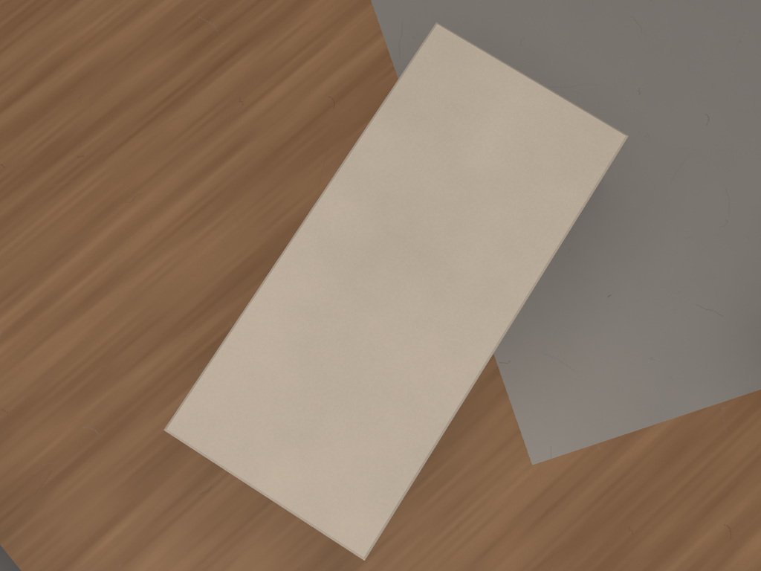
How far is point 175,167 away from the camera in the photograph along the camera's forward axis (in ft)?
1.632

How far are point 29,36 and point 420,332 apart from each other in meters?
0.212

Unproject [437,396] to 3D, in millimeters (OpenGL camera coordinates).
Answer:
(19, -38, -425)

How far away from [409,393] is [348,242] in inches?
2.25

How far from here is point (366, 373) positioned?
426 mm

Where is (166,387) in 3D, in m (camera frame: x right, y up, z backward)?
(-0.082, -0.039, -0.479)

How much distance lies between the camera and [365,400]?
42.5 cm

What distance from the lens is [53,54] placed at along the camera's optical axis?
0.507 meters

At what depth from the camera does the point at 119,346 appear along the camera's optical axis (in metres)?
0.483

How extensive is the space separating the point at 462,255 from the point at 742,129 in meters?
0.145

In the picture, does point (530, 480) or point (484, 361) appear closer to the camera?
point (484, 361)

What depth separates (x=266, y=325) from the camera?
43.0 centimetres

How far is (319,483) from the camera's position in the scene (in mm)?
419

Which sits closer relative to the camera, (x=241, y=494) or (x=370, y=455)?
(x=370, y=455)

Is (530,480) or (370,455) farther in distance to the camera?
(530,480)

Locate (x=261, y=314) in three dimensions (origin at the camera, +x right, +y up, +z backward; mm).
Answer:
(-41, -10, -431)

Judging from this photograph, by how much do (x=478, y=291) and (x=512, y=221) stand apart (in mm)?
28

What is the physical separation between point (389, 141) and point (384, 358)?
0.078 meters

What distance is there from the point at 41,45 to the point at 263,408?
191 mm

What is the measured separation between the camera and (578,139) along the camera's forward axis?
0.444 m

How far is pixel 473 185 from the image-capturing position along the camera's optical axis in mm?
440
